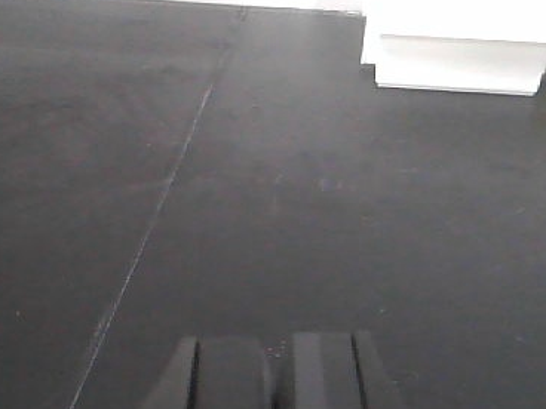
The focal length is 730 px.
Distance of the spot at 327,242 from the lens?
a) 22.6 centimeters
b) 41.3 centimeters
b) 41.3 centimeters
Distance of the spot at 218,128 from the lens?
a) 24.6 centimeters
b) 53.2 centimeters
b) 53.2 centimeters
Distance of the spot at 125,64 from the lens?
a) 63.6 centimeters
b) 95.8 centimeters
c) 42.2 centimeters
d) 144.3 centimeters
a) 63.6 centimeters
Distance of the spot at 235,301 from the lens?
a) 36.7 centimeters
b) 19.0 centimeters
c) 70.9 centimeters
a) 36.7 centimeters
